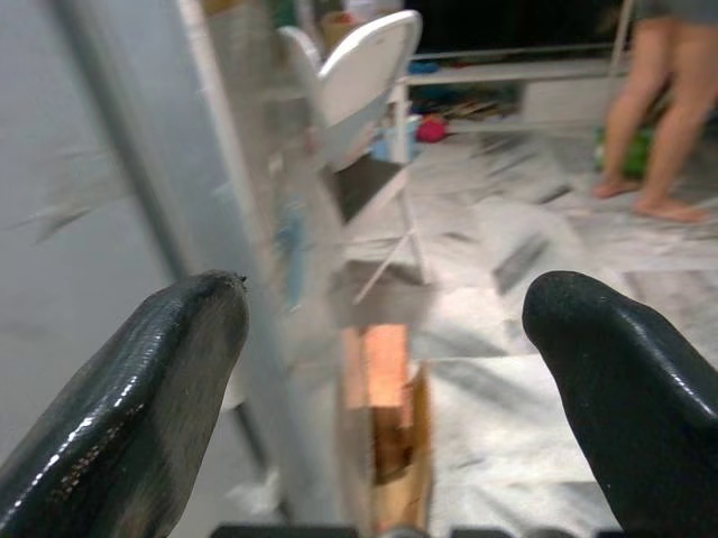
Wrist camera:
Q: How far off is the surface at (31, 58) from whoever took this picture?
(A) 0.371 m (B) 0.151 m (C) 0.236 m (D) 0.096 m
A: B
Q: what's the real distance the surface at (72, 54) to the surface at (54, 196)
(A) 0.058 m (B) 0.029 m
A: A
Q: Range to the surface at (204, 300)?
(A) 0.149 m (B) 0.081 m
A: B
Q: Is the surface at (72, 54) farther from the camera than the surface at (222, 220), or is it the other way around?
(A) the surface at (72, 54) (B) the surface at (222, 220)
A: B
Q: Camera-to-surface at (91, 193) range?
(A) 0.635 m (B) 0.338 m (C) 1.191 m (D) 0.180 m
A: D
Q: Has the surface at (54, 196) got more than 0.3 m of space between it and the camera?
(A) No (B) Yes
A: A
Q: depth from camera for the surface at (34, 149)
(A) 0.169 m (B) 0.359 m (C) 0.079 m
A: A
